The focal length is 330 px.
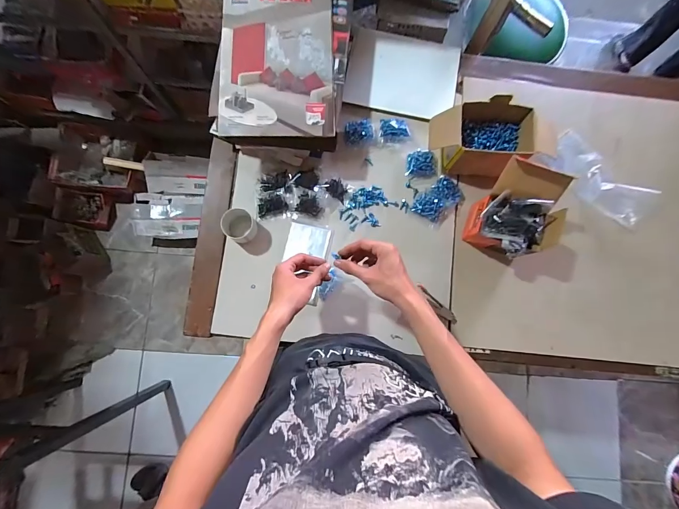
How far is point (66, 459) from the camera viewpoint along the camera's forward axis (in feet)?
4.477

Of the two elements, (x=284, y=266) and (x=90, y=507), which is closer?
(x=284, y=266)

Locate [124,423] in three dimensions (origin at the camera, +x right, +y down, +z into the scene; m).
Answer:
(-0.873, 0.687, 1.333)

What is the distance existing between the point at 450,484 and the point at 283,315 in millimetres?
287

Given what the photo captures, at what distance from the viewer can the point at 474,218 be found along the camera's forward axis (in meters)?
0.672

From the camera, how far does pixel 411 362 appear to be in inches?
21.10

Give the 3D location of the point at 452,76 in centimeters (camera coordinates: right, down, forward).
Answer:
(25.4, -40.1, 74.0)

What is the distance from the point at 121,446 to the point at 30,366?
0.479 metres

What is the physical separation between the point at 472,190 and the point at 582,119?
1.040ft

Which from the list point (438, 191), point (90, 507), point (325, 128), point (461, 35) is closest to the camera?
point (325, 128)

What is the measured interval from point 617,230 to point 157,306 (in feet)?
5.031

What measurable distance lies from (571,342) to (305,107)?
723 millimetres

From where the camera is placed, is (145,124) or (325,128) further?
(145,124)

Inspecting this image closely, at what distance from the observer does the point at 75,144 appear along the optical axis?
1.356m

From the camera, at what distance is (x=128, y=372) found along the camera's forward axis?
4.400ft

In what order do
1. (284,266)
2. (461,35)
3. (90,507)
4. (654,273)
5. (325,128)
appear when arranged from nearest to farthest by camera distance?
(284,266) < (325,128) < (654,273) < (461,35) < (90,507)

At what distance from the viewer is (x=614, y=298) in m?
0.704

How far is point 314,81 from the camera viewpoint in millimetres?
612

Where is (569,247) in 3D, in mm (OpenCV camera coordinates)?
(498, -14, 709)

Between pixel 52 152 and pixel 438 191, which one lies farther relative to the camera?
pixel 52 152

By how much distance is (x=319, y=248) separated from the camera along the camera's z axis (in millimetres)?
677

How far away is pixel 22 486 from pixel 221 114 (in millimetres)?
1756

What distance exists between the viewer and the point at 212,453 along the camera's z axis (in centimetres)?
35.5
